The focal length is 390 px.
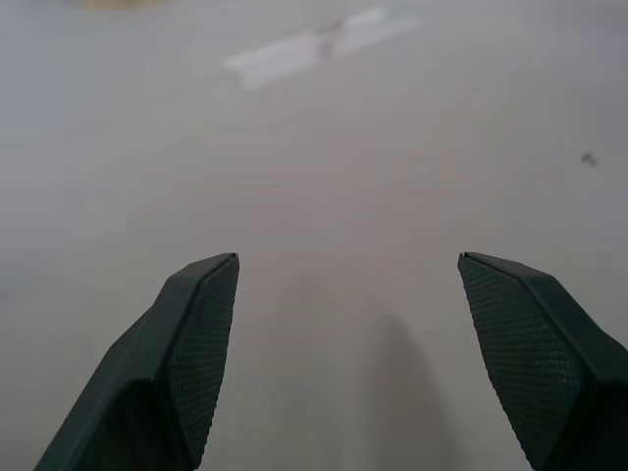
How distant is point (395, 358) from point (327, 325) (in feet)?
0.078

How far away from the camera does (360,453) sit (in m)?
0.099

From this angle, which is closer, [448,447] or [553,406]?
[553,406]

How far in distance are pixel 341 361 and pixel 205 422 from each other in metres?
0.056

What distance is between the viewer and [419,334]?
0.124m

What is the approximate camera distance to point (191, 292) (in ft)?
0.235

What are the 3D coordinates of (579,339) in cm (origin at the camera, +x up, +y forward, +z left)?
(-1.6, 6.2, -4.3)

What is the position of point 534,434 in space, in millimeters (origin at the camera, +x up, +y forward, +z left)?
(-35, 68, -39)

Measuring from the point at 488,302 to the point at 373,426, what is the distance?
46mm

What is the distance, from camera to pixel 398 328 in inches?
4.98

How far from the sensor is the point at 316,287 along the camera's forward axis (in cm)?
13.6

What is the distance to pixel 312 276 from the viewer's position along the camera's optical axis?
0.139 m

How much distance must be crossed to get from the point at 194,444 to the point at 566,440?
0.201 ft

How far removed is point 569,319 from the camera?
0.065 meters

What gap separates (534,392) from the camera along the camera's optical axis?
0.069m

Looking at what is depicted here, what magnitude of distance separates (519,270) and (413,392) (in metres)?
0.051

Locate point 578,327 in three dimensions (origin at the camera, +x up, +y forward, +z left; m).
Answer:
(-0.015, 0.064, -0.044)

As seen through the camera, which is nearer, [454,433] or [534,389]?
[534,389]

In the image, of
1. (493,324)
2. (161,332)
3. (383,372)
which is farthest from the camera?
(383,372)

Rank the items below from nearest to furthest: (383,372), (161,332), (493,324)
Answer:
(161,332) < (493,324) < (383,372)

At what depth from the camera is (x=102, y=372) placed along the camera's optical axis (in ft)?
0.195

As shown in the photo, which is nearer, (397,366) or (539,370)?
(539,370)
